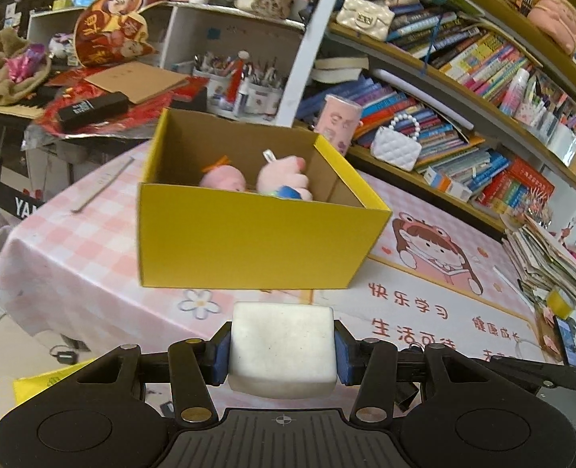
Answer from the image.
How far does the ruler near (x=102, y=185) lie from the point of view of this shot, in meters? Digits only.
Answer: 0.372
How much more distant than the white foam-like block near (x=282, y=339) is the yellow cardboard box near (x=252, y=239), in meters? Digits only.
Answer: 0.143
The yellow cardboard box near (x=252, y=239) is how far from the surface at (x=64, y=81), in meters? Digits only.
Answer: 0.813
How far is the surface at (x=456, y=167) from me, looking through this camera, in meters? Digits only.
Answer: 0.760
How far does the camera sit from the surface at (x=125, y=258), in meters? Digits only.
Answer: 0.288
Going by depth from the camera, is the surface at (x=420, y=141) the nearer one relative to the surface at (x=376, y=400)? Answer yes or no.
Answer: No.
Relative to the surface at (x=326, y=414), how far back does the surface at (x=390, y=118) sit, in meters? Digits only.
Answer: 0.661
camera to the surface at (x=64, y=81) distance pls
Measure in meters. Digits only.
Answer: 0.587
